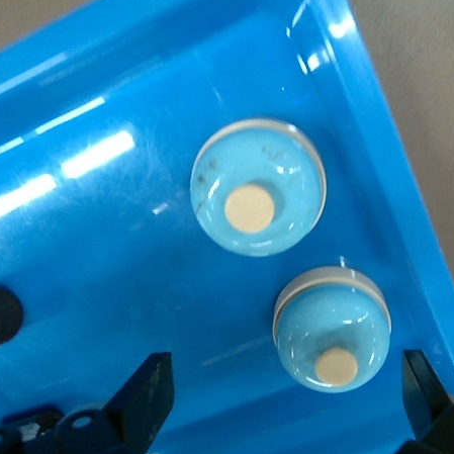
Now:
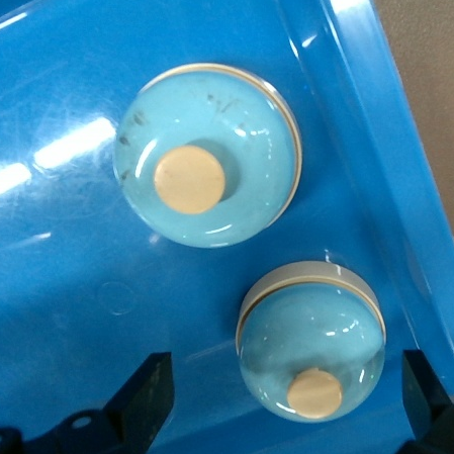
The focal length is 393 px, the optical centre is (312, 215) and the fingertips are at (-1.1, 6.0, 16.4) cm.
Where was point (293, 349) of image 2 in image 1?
[319, 334]
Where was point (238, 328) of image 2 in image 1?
[274, 320]
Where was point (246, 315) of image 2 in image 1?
[281, 310]
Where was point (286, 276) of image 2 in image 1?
[312, 278]
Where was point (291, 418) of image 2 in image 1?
[318, 389]
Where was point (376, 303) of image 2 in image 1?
[382, 299]
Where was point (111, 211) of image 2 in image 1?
[178, 227]
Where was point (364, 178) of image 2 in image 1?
[369, 195]
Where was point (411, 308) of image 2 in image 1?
[410, 303]
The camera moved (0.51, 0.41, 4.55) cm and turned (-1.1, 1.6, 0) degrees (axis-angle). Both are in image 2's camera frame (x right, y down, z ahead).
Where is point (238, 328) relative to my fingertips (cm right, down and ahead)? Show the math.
In image 1: (274, 320)
Lens distortion: small
Corrected for the turn = (274, 320) rotated by (1.1, -1.6, 0) degrees = (263, 312)
Shift in x = 263 - 238 = 25 px
Pixels from centre = 263 - 312 = -49 px
Depth = (focal length · move right - pixels from centre · move ahead) / shift = (393 · 0.51 - (-49) · 4.55) / 25 = (200.43 - (-222.95)) / 25 = 423.38 / 25 = 16.9 cm
Right of the camera = (x - centre x) · depth / focal length = (238 - 312) · 16.9 / 393 = -3.2 cm
Down from the camera = (y - centre y) · depth / focal length = (328 - 215) · 16.9 / 393 = 4.9 cm
Offset = (right, down, depth) - fingertips = (-3.2, 4.9, 16.9) - (-1.1, 6.0, 16.4) = (-2.1, -1.1, 0.5) cm
Would the fingertips close on that exact spot? maybe
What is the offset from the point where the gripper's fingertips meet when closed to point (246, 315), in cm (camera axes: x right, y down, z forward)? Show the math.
In image 1: (281, 310)
Lens distortion: small
Corrected for the turn = (281, 310) rotated by (1.1, -1.6, 0) degrees = (270, 302)
Shift in x = 270 - 246 = 24 px
Pixels from centre = 270 - 312 = -42 px
Depth = (focal length · move right - pixels from centre · move ahead) / shift = (393 · 0.51 - (-42) · 4.55) / 24 = (200.43 - (-191.1)) / 24 = 391.53 / 24 = 16.3 cm
Right of the camera = (x - centre x) · depth / focal length = (246 - 312) · 16.3 / 393 = -2.7 cm
Down from the camera = (y - centre y) · depth / focal length = (315 - 215) · 16.3 / 393 = 4.1 cm
Offset = (right, down, depth) - fingertips = (-2.7, 4.1, 16.3) - (-1.1, 6.0, 16.4) = (-1.6, -1.9, -0.1) cm
Would the fingertips close on that exact spot? no
